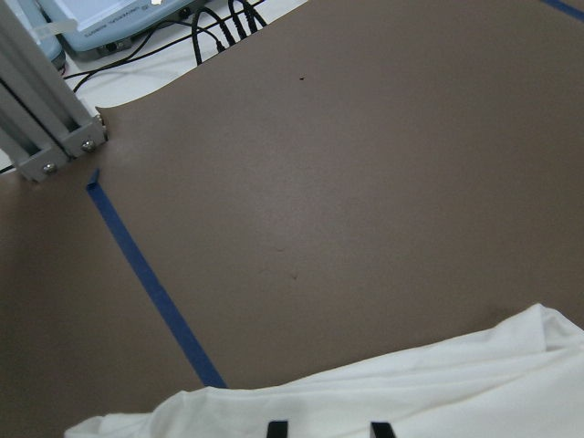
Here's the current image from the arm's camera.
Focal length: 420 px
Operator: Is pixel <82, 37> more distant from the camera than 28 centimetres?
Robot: Yep
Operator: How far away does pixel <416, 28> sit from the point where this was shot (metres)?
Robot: Around 0.365 metres.
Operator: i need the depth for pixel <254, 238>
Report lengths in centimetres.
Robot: It's 28.0 centimetres away.
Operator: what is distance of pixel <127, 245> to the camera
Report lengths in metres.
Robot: Estimated at 0.289 metres.
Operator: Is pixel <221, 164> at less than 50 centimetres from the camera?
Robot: Yep
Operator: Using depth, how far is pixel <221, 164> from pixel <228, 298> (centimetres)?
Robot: Around 10.6 centimetres.
